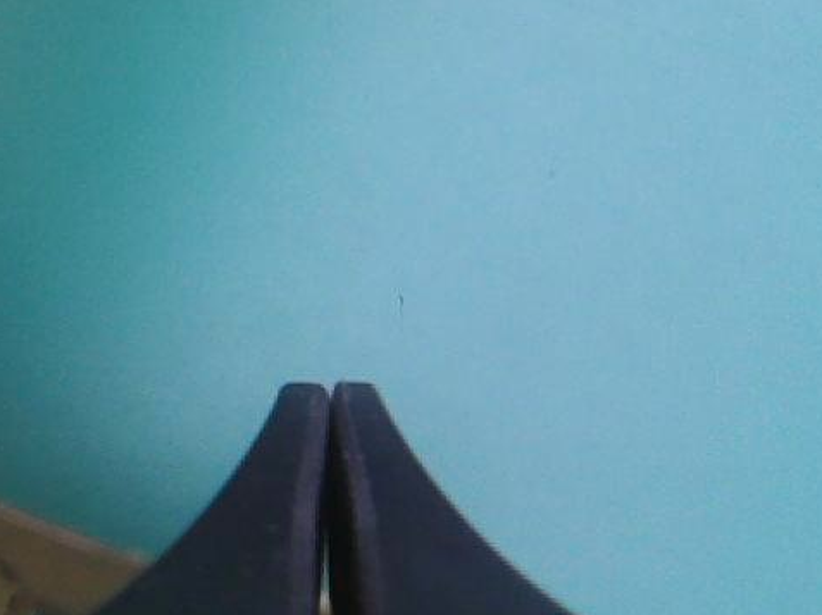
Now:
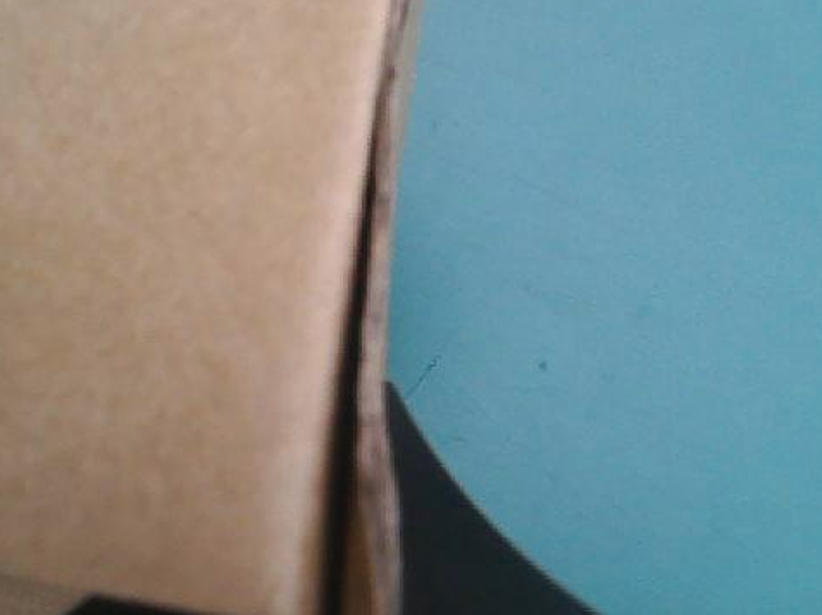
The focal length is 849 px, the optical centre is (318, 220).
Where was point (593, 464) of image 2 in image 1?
out of view
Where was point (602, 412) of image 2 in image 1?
out of view
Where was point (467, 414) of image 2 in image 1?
out of view
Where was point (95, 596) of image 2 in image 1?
on the gripper
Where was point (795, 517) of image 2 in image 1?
out of view
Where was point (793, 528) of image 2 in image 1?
out of view
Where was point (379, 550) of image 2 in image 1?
on the gripper
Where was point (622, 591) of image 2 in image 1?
out of view
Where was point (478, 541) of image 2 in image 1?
on the gripper
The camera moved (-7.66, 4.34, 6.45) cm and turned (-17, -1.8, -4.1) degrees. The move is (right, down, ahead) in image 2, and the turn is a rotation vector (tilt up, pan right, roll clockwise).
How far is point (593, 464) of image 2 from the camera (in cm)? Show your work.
Same point in image 1: out of view, so can't triangulate
Depth by eye ≈ 28.4 cm
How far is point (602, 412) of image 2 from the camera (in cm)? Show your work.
Same point in image 1: out of view, so can't triangulate
Depth by eye ≈ 28.5 cm
